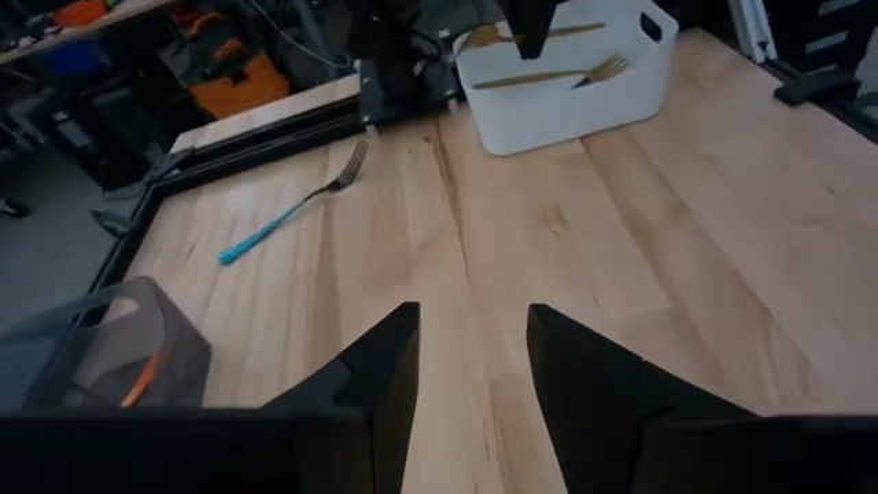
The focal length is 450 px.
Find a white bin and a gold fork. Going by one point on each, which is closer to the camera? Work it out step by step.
White bin: at (531, 115), depth ≈ 42.4 cm
Gold fork: at (486, 34), depth ≈ 49.4 cm
Compare the depths: 42.4 < 49.4
Closer: white bin
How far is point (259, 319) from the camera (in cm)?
40.1
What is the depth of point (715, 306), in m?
0.29
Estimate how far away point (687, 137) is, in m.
0.41
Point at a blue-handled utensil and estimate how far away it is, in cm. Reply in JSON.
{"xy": [346, 177], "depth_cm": 50.9}
